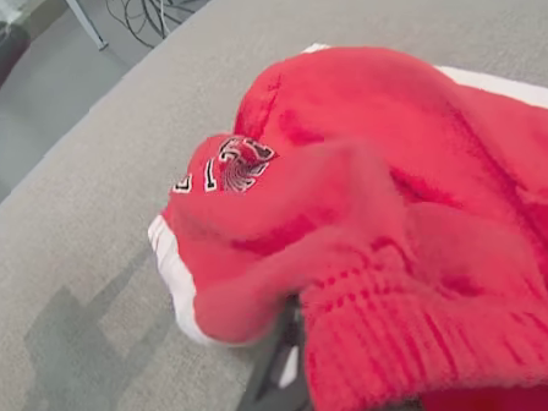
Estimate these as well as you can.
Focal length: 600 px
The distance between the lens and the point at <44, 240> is 47.9 centimeters.
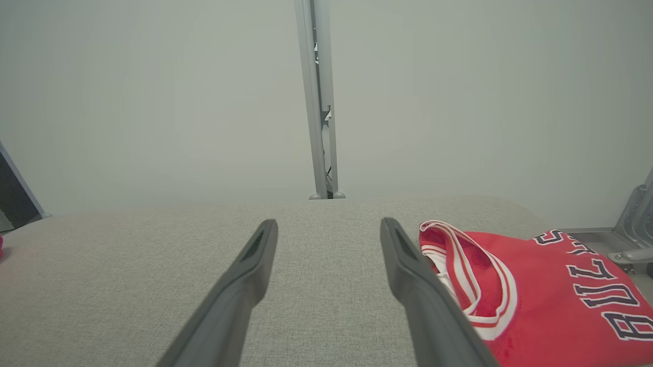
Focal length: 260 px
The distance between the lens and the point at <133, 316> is 25.9 centimeters.
